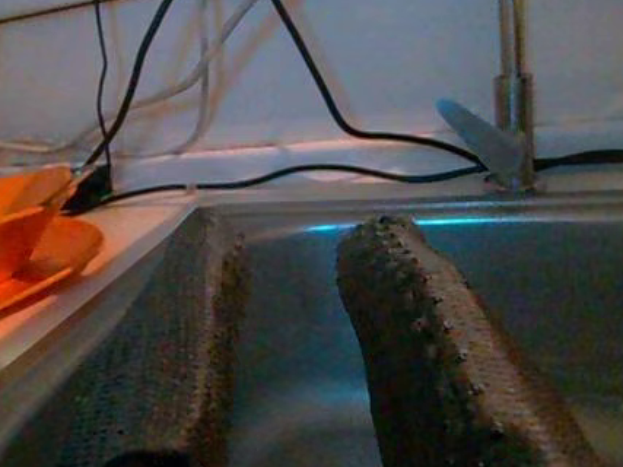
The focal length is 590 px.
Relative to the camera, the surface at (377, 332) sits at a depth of 8.4 cm.
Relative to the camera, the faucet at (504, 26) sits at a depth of 40.8 cm.
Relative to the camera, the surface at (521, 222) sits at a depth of 41.1 cm.
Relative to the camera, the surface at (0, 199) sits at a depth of 47.6 cm.
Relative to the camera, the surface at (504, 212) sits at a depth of 42.3 cm.
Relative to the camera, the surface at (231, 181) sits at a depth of 55.6 cm.
